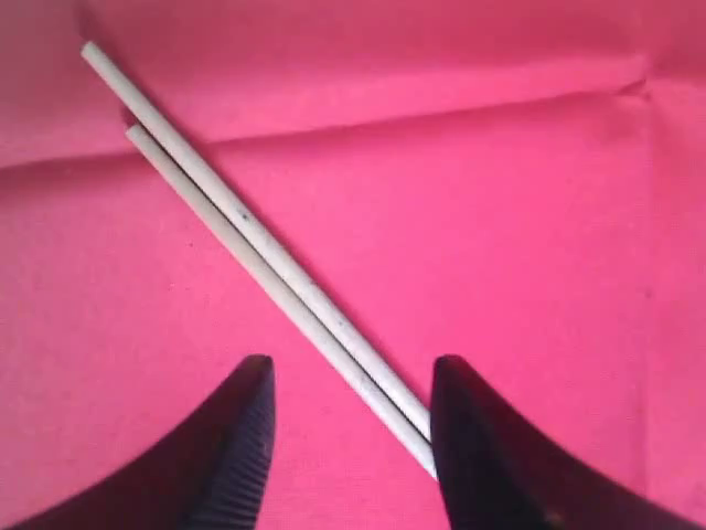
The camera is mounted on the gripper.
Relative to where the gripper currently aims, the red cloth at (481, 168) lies 0.044 m to the right and 0.033 m up.
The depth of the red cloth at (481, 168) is 0.186 m.
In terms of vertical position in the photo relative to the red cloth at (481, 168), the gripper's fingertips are further down.
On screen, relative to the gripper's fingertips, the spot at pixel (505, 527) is lower.
